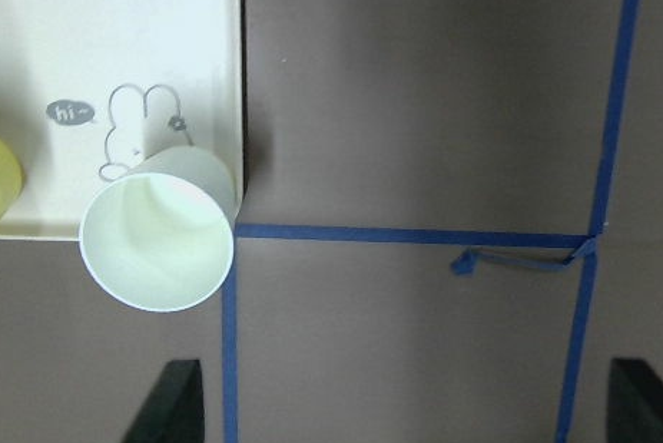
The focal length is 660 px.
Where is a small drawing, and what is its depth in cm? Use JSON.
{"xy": [68, 112], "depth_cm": 40.1}
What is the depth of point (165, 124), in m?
0.405
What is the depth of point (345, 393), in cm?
46.7
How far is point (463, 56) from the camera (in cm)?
40.3
